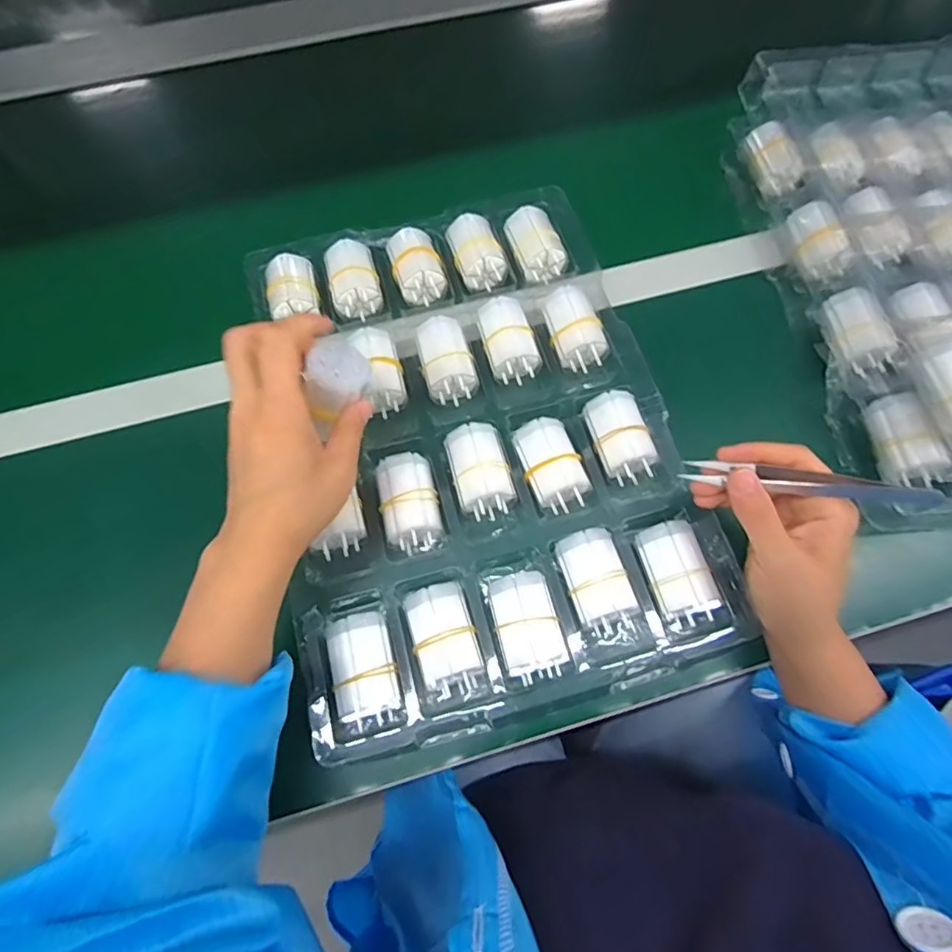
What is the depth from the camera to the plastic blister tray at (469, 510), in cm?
40.3
